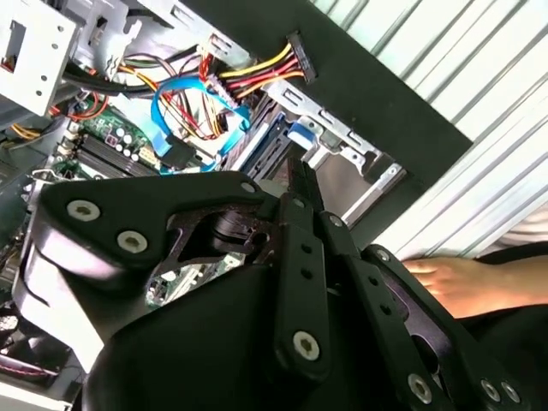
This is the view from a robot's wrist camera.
Please report the distance between the lens and the spot at pixel (148, 244).
~73 millimetres
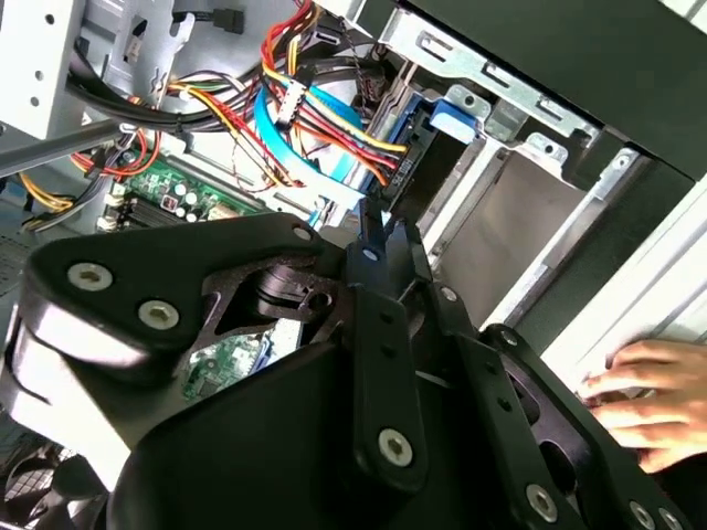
Please report the distance between the lens and the spot at pixel (574, 253).
~168 millimetres
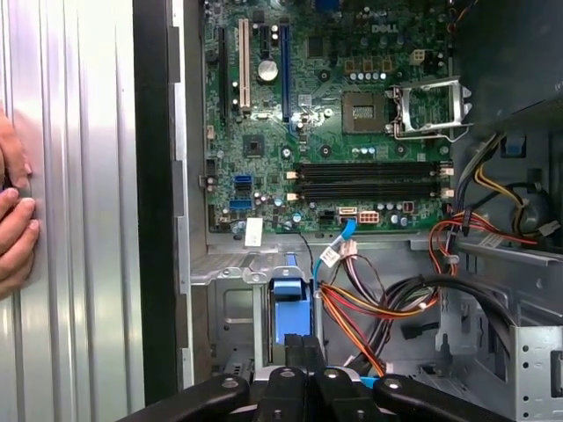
Please report the distance between the lens and the spot at pixel (123, 407).
~372 millimetres
